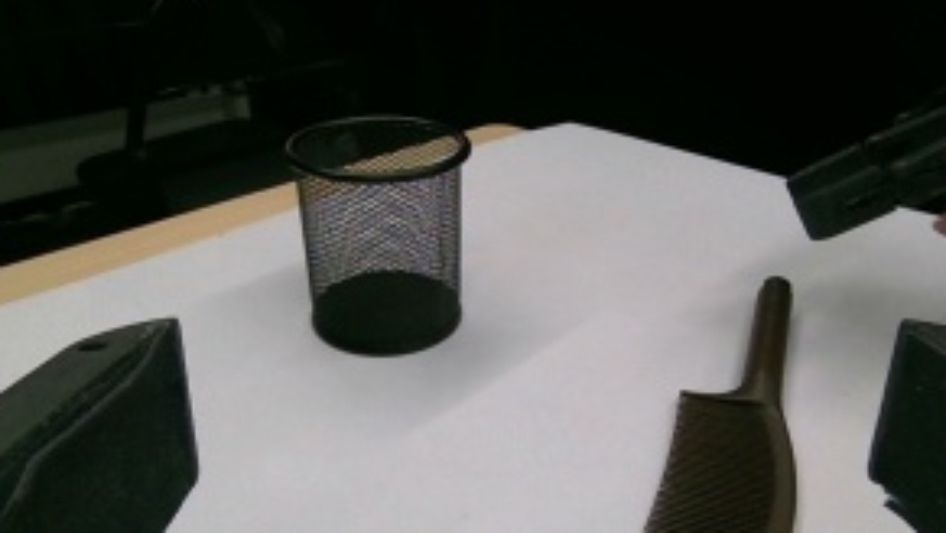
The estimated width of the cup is 76 millimeters.
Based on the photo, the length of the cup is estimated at 126 millimeters.
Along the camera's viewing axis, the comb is 296 millimeters out.
